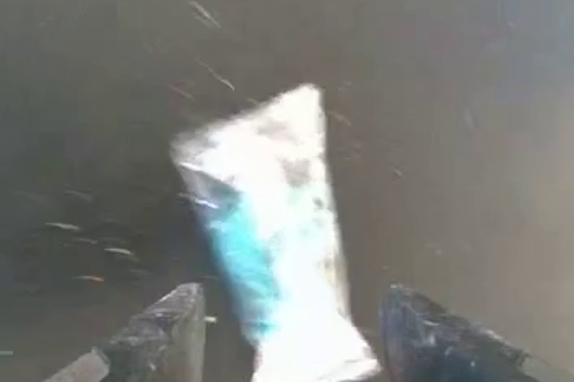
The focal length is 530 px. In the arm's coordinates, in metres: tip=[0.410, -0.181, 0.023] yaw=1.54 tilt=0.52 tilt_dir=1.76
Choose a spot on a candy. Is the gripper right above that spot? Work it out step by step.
Candy: at (272, 233)
Spot straight below the gripper: (245, 277)
Error right in the image ≈ 0.007 m
Error up in the image ≈ 0.011 m
Image right, in the arm's axes = (cos(yaw), sin(yaw)) = (cos(1.54), sin(1.54)) = (0.031, 1.000)
Image up, in the arm's axes = (-sin(yaw), cos(yaw)) = (-1.000, 0.031)
Move = error right × image right + error up × image up = 0.007 × (0.031, 1.000) + 0.011 × (-1.000, 0.031) = (-0.011, 0.007) m
New position = tip + move = (0.410, -0.181) + (-0.011, 0.007) = (0.399, -0.174) m
Distance to move = √((-0.011)² + 0.007²) = 0.013 m
Lined up (within 0.02 m)? 0.013 < 0.02, so yes
